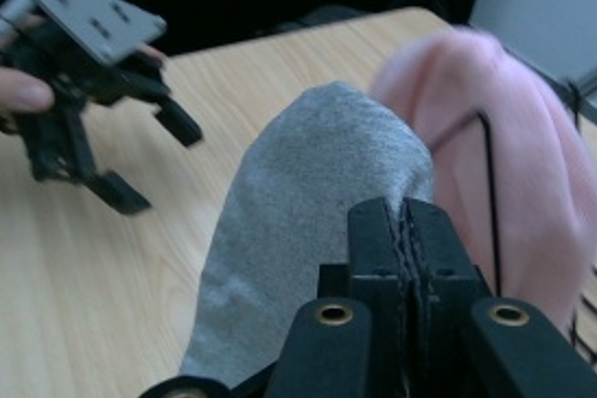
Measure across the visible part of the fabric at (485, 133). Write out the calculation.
Physical size ≈ 14.6 cm
Opposite edges: (424, 39), (583, 282)
Size in pixels = √((583 - 424)² + (282 - 39)²) = 290 px
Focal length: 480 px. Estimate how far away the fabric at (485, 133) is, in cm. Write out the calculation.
Depth = focal length × physical size / size in pixels = 480 × 14.6 / 290 = 24.2 cm
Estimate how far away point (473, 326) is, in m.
0.068
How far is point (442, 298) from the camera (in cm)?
7.6
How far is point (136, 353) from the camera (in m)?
0.309
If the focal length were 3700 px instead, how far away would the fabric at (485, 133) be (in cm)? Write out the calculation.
Depth = focal length × physical size / size in pixels = 3700 × 14.6 / 290 = 186.3 cm
